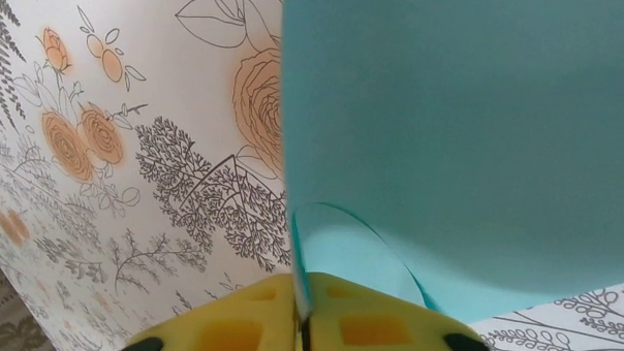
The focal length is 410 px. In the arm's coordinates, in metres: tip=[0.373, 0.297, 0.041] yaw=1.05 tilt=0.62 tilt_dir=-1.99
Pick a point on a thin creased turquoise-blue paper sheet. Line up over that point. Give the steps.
Thin creased turquoise-blue paper sheet: pixel (453, 58)
Where the gripper would land: (354, 227)
Gap right in the picture ≈ 0.019 m
Gap up in the picture ≈ 0.052 m
Picture right, in the arm's axes = (cos(yaw), sin(yaw)) = (cos(1.05), sin(1.05)) = (0.498, 0.867)
Picture up, in the arm's axes = (-sin(yaw), cos(yaw)) = (-0.867, 0.498)
Move = gap right × picture right + gap up × picture up = 0.019 × (0.498, 0.867) + 0.052 × (-0.867, 0.498) = (-0.036, 0.042) m
Target = tip + move = (0.373, 0.297) + (-0.036, 0.042) = (0.337, 0.339) m
Length of the move = √((-0.036)² + 0.042²) = 0.055 m
Lined up to begin with (within 0.02 m)? 0.055 ≥ 0.02, so no
